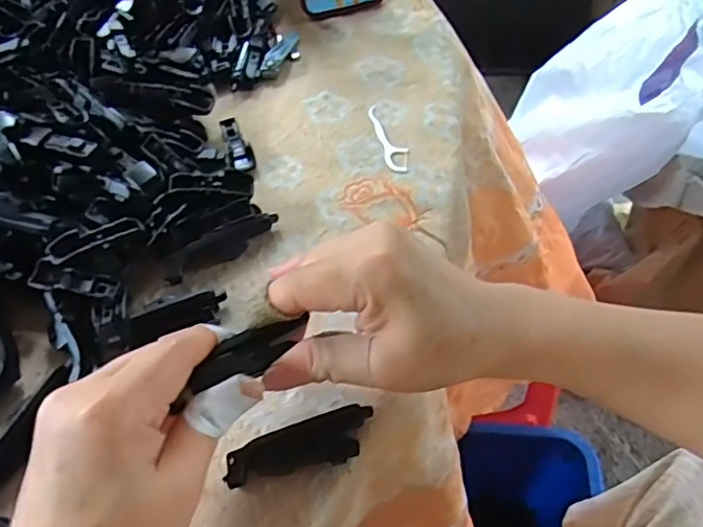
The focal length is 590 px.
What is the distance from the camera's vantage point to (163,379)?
0.733 ft

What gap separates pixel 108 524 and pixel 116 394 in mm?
43

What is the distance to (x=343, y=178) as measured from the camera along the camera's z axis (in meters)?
0.402

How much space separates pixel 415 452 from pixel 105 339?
192 millimetres

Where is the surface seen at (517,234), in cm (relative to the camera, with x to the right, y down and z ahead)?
(17.8, -3.1, 63.6)

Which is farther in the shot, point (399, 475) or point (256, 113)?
point (256, 113)

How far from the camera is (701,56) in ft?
2.045

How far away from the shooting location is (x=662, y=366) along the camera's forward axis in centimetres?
26.6

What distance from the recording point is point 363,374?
0.803ft

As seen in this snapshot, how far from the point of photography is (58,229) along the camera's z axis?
0.339m

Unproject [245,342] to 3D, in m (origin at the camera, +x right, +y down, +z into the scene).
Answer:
(-0.046, 0.034, 0.258)

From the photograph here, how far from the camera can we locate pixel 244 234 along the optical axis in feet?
1.180

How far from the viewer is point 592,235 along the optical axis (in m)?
1.102

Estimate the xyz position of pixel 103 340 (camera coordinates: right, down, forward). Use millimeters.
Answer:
(-131, 40, 311)

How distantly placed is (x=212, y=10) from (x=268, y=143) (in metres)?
0.143

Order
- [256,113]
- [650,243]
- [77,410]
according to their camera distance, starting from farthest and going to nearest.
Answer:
[650,243] > [256,113] > [77,410]

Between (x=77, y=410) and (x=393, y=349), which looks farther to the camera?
(x=393, y=349)

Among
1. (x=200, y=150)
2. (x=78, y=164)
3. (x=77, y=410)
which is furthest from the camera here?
(x=200, y=150)

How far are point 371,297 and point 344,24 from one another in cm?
35.0

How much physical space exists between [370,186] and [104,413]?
0.237 metres

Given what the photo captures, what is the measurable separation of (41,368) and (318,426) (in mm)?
160

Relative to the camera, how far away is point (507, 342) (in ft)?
0.839
